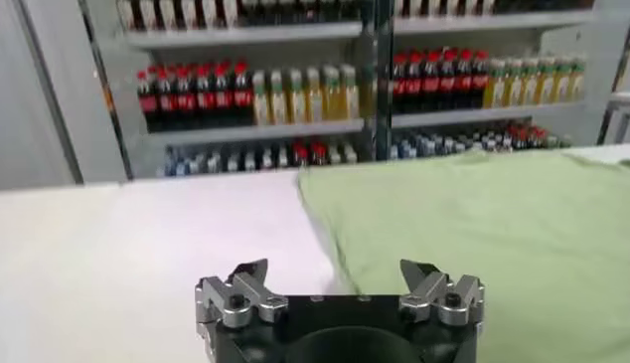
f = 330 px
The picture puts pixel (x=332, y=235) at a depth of 0.43 m.
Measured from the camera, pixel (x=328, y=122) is 1.31 m away.
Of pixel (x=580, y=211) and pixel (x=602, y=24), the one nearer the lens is pixel (x=580, y=211).
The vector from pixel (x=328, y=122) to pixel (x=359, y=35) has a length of 0.35 m.
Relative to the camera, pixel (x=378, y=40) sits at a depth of 1.15 m.
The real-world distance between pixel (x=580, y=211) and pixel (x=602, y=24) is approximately 1.35 m.
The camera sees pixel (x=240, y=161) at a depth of 1.44 m.
